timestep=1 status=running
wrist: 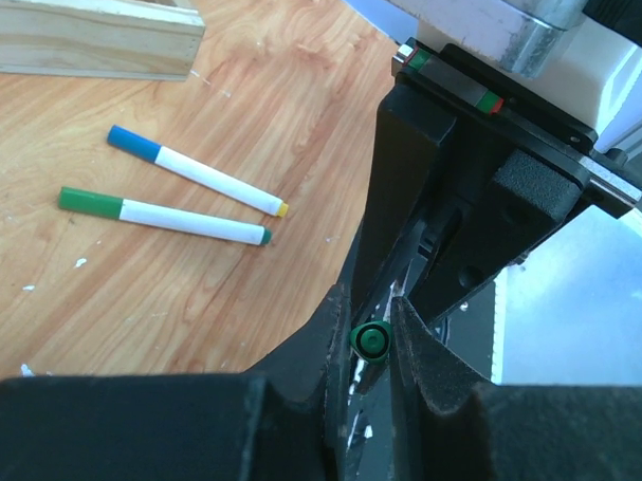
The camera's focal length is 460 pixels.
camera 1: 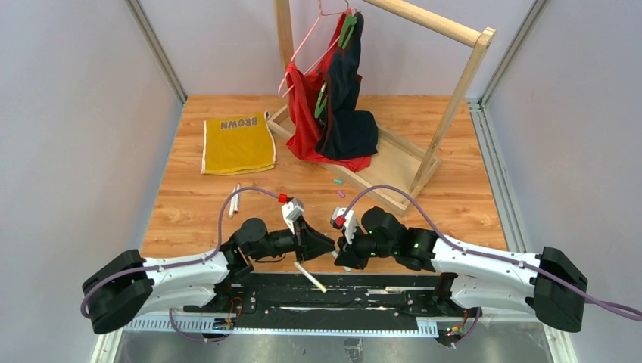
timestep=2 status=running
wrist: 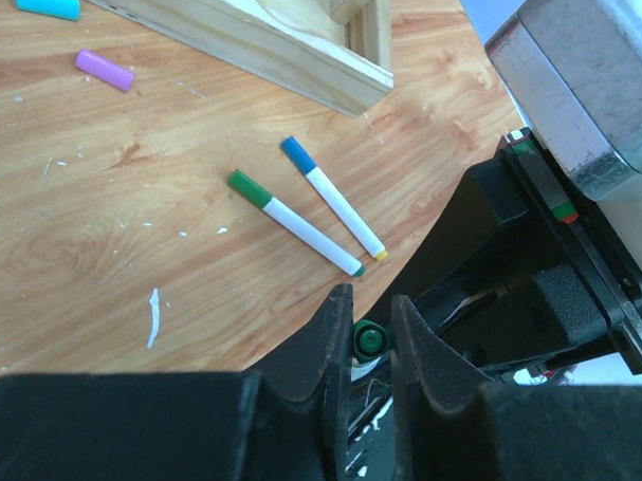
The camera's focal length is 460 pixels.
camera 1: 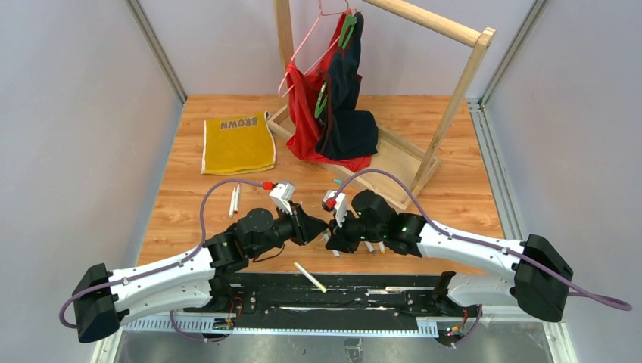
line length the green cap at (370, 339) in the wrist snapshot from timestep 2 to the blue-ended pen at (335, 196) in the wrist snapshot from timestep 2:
24.1 cm.
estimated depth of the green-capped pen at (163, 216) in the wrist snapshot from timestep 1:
28.7 cm.
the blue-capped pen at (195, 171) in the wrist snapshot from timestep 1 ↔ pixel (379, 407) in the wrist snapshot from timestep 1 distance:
19.9 cm.
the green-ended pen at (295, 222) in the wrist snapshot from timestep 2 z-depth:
33.6 cm.
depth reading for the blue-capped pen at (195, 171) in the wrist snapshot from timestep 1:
31.7 cm.
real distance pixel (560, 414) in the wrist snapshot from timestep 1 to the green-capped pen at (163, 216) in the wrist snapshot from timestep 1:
28.0 cm.
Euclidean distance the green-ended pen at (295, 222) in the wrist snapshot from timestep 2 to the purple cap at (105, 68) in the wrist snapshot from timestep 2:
15.0 cm.
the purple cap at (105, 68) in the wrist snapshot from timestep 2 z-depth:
29.1 cm.
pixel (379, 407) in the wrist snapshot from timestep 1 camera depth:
29.8 cm.
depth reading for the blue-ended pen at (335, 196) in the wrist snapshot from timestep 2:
36.4 cm.
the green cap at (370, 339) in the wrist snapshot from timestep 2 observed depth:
13.2 cm.
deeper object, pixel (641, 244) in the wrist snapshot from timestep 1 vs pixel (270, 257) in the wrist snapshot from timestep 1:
Pixel (641, 244) in the wrist snapshot from timestep 1.
